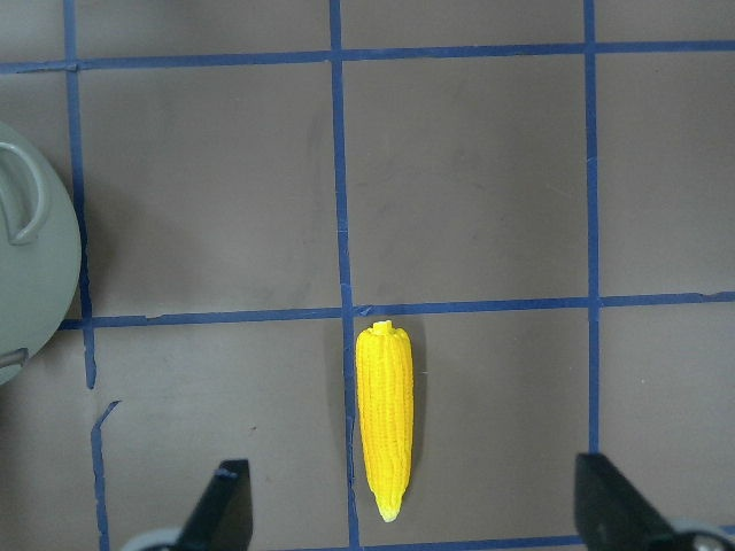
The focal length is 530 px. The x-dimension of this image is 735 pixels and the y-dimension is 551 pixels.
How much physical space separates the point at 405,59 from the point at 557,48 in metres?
0.141

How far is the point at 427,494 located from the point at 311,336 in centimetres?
19.2

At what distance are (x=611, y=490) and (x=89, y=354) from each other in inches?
19.57

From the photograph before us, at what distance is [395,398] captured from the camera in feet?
1.536

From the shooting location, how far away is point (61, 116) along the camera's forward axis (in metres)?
0.486

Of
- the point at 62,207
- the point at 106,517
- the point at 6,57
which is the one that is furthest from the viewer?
the point at 106,517

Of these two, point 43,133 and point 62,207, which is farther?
point 43,133

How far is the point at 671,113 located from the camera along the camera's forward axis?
1.636ft

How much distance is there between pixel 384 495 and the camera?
1.585ft

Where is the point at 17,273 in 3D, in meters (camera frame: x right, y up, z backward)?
(-0.257, 0.002, -0.388)

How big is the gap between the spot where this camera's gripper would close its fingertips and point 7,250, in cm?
34.9

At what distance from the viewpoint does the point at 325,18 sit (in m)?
0.486

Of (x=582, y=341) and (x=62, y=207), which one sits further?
(x=582, y=341)

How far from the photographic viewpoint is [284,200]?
49.7 cm

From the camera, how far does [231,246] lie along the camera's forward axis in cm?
49.9

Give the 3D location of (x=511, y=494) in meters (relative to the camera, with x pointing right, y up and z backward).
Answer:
(0.140, -0.214, -0.524)

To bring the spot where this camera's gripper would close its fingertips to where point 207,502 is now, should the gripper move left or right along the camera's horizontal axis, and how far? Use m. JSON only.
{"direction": "left", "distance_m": 0.049}

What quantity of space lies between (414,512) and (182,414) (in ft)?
0.802

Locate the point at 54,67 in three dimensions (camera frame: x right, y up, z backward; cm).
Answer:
(-28.7, 19.2, -48.3)

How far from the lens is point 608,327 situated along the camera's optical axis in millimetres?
513

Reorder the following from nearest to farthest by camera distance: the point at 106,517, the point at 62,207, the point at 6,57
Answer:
1. the point at 62,207
2. the point at 6,57
3. the point at 106,517

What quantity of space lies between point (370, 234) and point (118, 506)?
14.14 inches

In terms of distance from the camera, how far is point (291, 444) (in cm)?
51.5

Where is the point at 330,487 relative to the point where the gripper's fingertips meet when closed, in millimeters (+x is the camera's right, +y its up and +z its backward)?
(-50, -147, -359)

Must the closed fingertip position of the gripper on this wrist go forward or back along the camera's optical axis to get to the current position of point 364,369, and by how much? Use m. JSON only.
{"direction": "forward", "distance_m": 0.311}

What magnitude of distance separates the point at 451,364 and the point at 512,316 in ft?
0.244

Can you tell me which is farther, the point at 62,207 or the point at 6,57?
the point at 6,57
